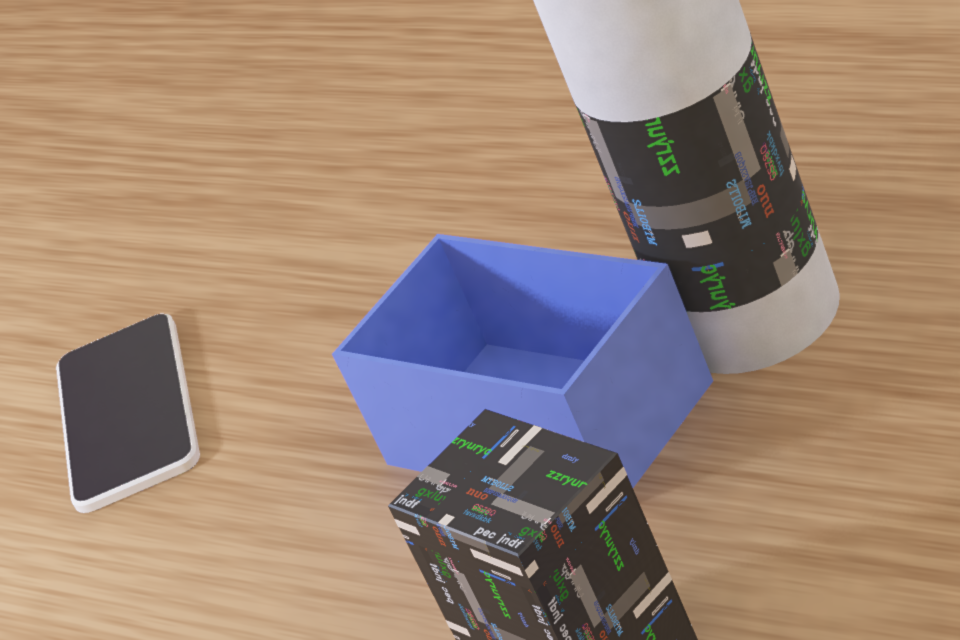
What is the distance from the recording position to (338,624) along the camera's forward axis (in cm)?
121.5

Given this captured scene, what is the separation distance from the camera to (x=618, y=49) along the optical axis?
1.146 meters

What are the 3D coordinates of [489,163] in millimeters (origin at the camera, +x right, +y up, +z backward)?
(5, 91, -1487)

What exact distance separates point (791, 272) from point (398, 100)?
0.418 metres

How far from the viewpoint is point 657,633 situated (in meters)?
1.079

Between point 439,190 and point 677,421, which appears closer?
point 677,421

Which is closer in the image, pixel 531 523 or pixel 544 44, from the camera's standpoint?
pixel 531 523

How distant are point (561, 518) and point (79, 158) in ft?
2.405

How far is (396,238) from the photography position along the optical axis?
145.9 centimetres

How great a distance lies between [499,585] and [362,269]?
17.17 inches

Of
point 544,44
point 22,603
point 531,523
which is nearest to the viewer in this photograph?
point 531,523

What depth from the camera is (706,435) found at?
122.8 cm

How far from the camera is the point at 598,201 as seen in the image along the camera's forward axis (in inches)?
55.75

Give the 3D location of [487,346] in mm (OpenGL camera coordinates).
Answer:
(4, -14, -1342)

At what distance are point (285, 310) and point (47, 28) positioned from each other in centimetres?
48.8

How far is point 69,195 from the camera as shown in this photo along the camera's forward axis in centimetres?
163.4

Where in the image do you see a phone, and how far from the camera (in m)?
(126, 413), 1.402 m

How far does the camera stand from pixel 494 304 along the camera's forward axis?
1314 mm
